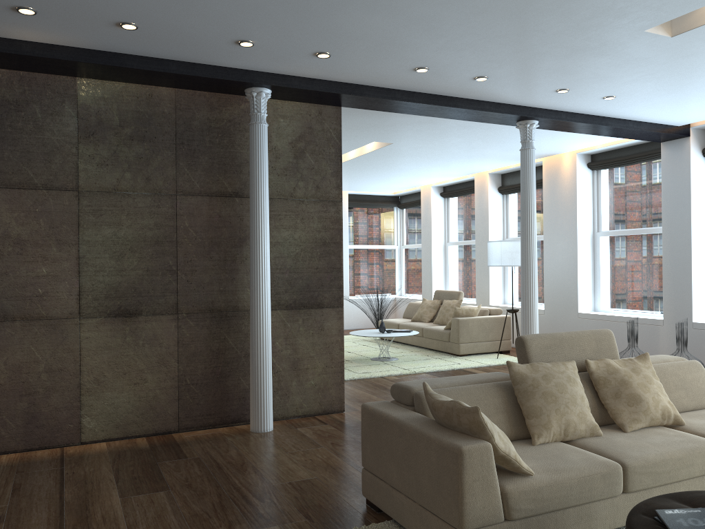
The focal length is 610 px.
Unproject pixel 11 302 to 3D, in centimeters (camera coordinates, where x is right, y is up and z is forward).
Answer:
(-258, -28, 462)

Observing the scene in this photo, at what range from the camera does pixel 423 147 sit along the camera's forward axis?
8301 millimetres

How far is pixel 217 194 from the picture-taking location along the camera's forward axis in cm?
529

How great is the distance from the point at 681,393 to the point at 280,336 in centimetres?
321

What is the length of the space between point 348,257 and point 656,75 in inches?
340

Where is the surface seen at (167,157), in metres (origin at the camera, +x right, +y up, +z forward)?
(-1.55, 0.90, 5.11)

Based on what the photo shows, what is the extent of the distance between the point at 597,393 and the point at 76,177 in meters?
4.11

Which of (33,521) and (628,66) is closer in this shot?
(33,521)

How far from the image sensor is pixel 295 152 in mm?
5606

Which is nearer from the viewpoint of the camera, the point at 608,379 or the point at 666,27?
the point at 608,379

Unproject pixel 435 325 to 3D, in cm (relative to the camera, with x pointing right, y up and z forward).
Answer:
(138, -101, 1017)

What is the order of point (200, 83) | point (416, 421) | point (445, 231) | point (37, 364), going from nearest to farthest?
point (416, 421) < point (37, 364) < point (200, 83) < point (445, 231)

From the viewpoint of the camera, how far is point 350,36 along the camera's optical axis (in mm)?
4286

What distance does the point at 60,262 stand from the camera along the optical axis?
15.6 feet

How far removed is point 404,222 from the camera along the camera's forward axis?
1414cm

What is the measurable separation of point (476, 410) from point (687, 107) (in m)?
5.18

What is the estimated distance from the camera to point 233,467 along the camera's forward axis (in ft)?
13.9

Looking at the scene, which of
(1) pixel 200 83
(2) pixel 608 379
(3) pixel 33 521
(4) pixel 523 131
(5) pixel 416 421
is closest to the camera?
(5) pixel 416 421

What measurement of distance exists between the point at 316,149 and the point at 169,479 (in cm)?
312

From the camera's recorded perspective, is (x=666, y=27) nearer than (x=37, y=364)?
Yes

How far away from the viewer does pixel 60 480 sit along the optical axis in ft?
13.2

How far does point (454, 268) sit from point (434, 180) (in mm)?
1899

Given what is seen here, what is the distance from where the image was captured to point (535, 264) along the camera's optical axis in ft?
21.1
